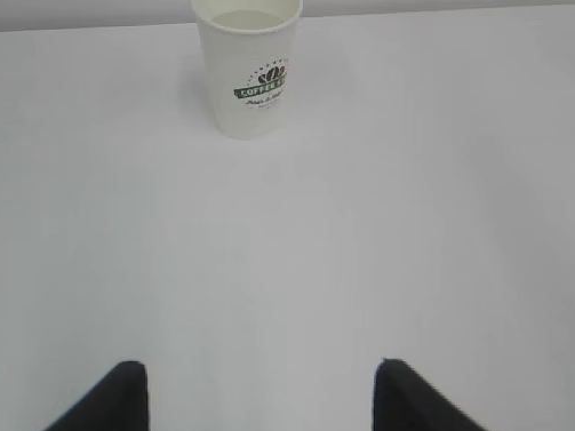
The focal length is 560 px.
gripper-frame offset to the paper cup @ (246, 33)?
left: 0.007 m, then up: 0.075 m, then forward: 0.337 m

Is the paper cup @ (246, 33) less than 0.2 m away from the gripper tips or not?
no

